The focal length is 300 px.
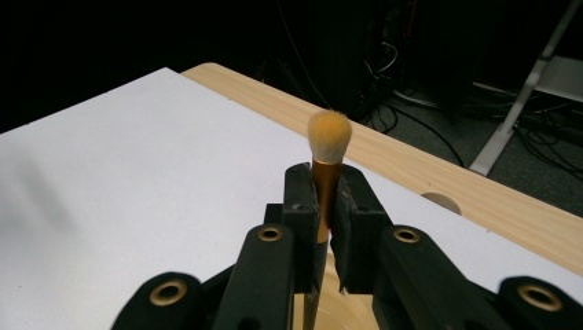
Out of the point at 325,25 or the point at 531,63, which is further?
the point at 531,63

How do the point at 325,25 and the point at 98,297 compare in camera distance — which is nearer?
the point at 98,297

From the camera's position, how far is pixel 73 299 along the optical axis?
261 millimetres

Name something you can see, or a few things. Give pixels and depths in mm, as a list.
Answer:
- makeup brush [327, 171]: 88 mm

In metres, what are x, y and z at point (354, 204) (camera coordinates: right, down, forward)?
(0.016, 0.010, 0.077)

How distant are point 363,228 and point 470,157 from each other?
153.9 cm

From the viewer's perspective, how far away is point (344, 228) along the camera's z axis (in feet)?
0.26

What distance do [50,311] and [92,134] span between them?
0.876 ft

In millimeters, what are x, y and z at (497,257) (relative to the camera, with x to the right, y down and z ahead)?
(187, 84, 268)

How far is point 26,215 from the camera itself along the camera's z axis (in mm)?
333

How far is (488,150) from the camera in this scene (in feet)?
4.42

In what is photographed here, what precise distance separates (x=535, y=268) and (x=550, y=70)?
1347 mm

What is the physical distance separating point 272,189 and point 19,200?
0.985 ft

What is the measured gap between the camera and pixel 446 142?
145.5cm

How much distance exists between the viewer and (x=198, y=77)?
600 millimetres

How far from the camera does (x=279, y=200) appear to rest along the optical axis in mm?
332

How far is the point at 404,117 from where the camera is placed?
1.62 m

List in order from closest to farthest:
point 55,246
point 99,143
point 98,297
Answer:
point 98,297
point 55,246
point 99,143
